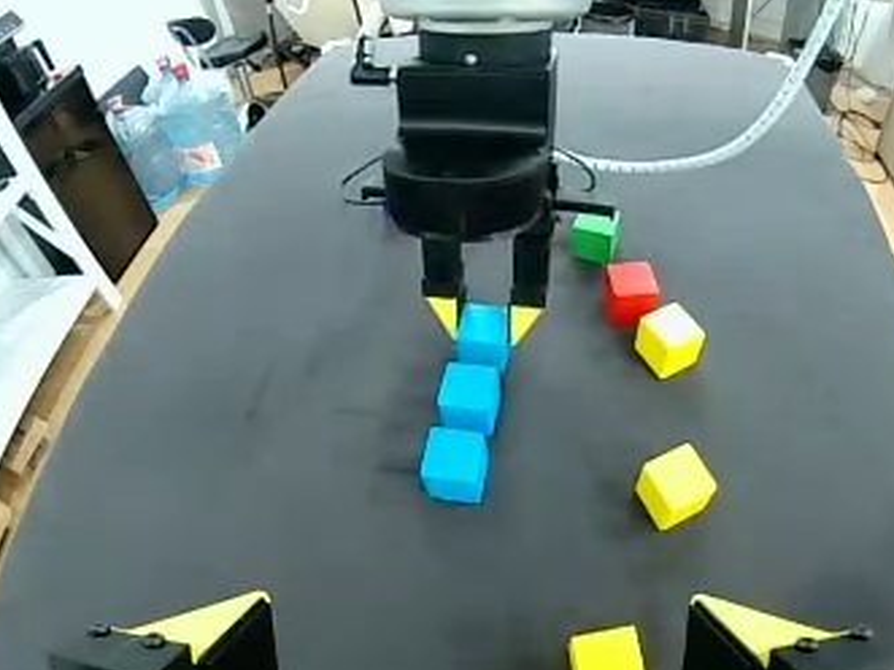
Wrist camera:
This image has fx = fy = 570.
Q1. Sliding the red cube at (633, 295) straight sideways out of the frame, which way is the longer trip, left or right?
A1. Left

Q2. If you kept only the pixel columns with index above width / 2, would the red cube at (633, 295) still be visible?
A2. Yes

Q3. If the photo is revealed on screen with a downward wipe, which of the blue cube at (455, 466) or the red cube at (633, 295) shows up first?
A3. The red cube

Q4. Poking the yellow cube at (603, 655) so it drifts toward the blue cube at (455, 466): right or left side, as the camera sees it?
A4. Right

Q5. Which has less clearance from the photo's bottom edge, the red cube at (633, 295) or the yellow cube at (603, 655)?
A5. The yellow cube

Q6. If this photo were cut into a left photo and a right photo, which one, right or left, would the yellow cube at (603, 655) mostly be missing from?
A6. Left

